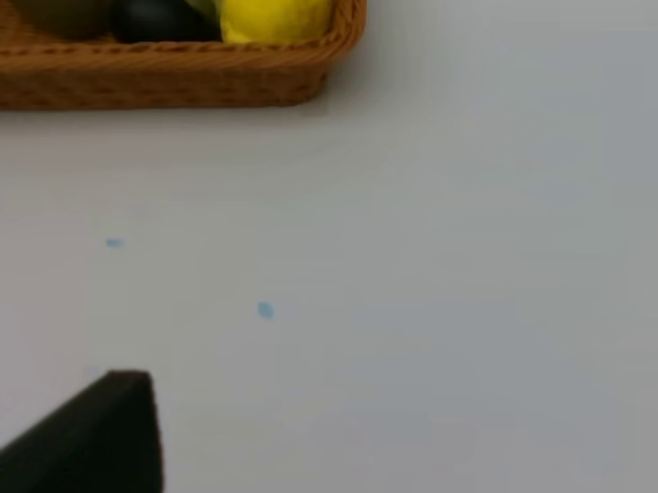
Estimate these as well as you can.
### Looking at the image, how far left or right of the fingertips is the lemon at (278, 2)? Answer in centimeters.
Looks like 9.7 cm to the left.

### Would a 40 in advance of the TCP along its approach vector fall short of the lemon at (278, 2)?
no

